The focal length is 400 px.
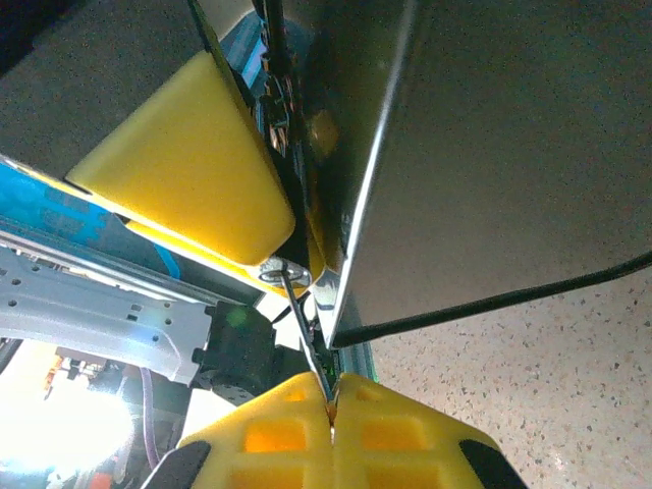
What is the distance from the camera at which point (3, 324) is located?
12.33 inches

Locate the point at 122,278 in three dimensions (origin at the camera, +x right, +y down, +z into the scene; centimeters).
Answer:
(-35.9, 5.3, 69.6)

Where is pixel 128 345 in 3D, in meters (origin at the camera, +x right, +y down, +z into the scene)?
(-0.174, 0.085, 0.348)

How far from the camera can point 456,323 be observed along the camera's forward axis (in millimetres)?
317

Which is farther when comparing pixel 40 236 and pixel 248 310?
pixel 40 236

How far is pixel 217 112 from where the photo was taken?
0.233 feet

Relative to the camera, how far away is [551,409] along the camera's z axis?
0.746ft

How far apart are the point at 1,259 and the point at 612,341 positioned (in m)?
0.443

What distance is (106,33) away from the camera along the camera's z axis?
2.72 inches

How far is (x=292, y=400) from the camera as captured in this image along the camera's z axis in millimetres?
77

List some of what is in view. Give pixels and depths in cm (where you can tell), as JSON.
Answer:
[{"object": "padlock", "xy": [282, 272], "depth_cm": 10.0}, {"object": "key", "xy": [303, 325]}, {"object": "black cable", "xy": [509, 294]}]

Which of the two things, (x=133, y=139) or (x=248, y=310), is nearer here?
(x=133, y=139)

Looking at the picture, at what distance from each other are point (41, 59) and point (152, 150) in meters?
0.024

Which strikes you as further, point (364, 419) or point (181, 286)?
point (181, 286)

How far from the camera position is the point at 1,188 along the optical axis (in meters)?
0.592

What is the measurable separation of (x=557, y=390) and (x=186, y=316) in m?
0.306

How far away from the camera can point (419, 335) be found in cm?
35.0

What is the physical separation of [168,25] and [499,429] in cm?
27.3
